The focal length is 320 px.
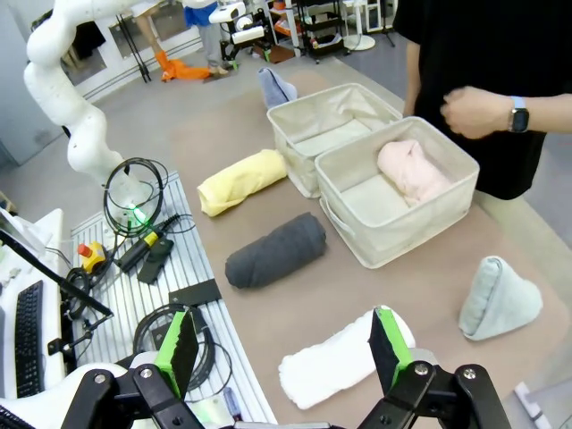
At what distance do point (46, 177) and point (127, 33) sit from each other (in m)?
1.95

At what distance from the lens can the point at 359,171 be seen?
0.73m

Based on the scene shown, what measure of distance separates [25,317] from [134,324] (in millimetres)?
428

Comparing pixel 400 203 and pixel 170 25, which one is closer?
pixel 400 203

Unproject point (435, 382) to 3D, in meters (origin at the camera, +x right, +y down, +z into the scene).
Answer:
(0.048, 0.052, 0.088)

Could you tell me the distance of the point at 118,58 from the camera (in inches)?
131.14

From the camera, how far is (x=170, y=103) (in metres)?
2.97

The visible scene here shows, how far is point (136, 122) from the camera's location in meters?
2.90

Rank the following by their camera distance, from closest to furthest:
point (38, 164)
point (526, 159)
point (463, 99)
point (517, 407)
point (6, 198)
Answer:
point (463, 99) < point (526, 159) < point (517, 407) < point (6, 198) < point (38, 164)

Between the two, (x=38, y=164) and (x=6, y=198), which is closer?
(x=6, y=198)

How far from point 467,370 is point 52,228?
1369mm

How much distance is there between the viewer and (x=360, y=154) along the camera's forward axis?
698mm

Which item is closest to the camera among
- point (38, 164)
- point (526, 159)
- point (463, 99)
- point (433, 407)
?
point (433, 407)

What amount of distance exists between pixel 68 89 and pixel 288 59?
2.82 m

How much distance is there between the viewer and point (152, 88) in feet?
10.89

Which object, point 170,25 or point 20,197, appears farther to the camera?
point 170,25

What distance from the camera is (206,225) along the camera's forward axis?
2.550 feet

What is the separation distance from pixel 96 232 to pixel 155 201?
27.8 cm

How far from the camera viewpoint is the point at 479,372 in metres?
0.08

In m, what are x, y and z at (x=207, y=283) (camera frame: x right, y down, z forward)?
(-0.210, 0.164, 0.836)

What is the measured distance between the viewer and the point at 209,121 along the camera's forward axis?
1057 millimetres

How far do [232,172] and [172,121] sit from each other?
2327 mm

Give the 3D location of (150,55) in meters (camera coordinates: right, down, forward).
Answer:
(-1.719, -2.095, 3.469)
